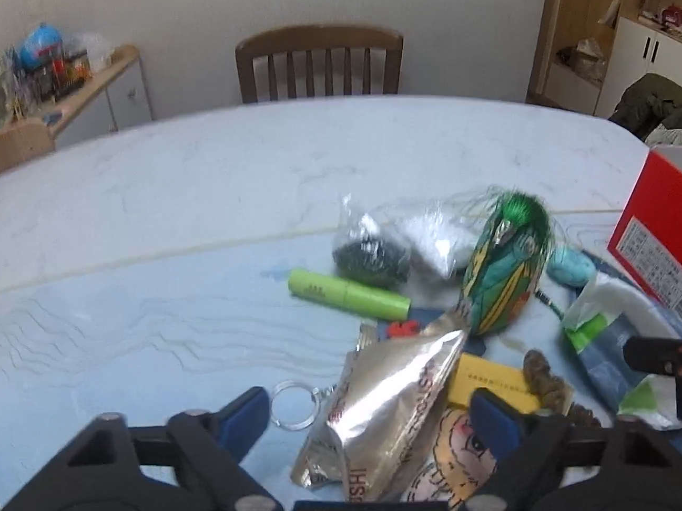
Do you see a silver foil pouch anywhere? yes
Can you see a lime tube? yes
